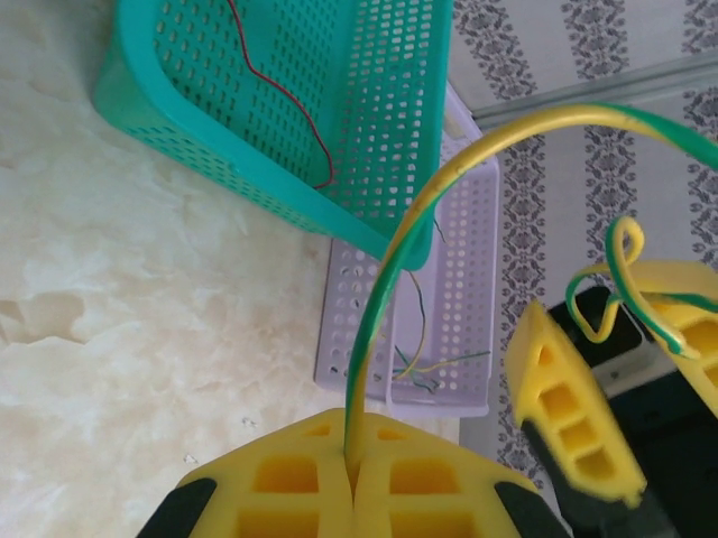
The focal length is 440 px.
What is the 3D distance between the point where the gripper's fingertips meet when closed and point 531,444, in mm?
82

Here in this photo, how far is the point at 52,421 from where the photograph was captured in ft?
0.728

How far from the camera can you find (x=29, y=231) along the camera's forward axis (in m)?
0.217

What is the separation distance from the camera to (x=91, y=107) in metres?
0.244

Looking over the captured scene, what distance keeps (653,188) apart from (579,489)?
0.678 m

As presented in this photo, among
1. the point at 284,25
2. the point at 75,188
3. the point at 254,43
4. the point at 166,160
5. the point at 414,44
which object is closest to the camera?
the point at 75,188

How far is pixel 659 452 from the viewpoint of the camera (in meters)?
0.159

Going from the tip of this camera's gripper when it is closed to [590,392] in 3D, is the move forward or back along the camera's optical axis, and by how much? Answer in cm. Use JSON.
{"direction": "forward", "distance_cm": 4.5}

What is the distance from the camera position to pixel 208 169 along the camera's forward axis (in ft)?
0.888

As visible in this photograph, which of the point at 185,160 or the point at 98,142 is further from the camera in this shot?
the point at 185,160

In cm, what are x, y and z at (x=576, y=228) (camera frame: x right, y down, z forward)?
(36.5, -7.3, 71.4)

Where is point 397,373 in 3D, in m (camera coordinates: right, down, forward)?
(0.054, 0.117, 0.513)

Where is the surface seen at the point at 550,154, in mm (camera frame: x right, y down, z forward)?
(344, -206, 760)

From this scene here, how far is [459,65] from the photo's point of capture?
2.322 feet

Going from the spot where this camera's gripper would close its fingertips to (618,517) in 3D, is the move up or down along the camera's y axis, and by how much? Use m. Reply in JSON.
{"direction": "down", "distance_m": 0.042}

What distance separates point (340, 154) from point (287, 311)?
5.89 inches

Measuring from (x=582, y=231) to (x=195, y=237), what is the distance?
630 mm

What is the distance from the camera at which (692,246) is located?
62.0 cm

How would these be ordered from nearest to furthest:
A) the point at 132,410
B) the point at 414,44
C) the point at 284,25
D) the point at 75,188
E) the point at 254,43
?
1. the point at 75,188
2. the point at 132,410
3. the point at 254,43
4. the point at 284,25
5. the point at 414,44

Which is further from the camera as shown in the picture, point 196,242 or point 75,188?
point 196,242

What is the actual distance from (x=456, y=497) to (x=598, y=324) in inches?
7.27

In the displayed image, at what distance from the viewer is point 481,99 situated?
0.787 meters

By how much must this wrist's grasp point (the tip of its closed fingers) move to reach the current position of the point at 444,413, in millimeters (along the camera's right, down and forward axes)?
(89, 100, 329)

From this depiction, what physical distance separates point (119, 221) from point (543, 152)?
718 mm

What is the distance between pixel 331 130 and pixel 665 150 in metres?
0.559

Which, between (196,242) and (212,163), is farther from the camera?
(196,242)

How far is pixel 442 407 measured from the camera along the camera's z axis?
41.5 centimetres
